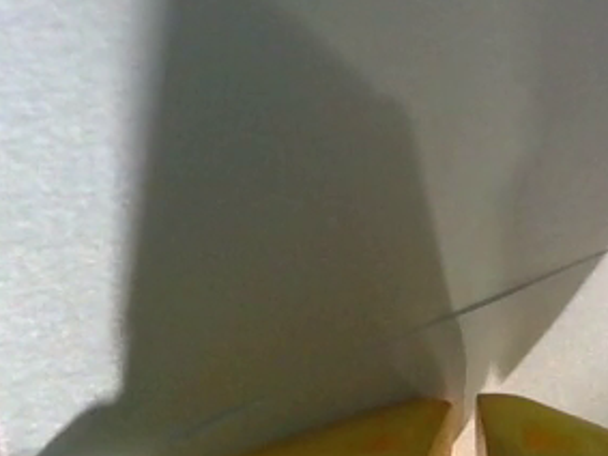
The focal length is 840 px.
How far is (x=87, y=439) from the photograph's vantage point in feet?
0.230

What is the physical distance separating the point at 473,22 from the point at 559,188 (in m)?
0.025

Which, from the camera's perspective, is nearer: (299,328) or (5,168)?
(5,168)

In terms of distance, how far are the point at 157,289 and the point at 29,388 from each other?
0.036 ft

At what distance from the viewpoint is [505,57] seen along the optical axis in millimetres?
72

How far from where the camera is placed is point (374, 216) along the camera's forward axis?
0.243ft

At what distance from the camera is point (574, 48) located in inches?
3.01

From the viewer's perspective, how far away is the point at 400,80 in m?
0.068

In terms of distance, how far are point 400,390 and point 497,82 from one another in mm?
34

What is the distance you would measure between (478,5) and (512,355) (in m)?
0.044

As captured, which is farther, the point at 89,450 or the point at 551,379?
the point at 551,379

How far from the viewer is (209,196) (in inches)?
2.53

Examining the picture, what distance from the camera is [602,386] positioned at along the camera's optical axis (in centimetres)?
10.9

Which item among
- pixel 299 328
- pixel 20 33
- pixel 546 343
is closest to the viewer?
pixel 20 33

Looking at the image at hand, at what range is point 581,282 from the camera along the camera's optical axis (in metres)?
0.096

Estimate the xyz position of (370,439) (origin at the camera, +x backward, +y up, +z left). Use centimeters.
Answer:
(-8.1, -2.0, -0.6)

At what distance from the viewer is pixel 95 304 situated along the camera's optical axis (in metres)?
0.064

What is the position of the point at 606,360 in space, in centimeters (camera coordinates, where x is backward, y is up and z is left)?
(-10.7, -1.7, -4.0)

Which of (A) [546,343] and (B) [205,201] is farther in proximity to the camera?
(A) [546,343]

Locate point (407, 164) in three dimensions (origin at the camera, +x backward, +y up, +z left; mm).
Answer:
(-73, 6, -9)

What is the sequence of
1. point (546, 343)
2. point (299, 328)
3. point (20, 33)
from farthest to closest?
point (546, 343), point (299, 328), point (20, 33)

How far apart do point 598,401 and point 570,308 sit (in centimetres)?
2.1

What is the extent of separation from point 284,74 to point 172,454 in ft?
0.113
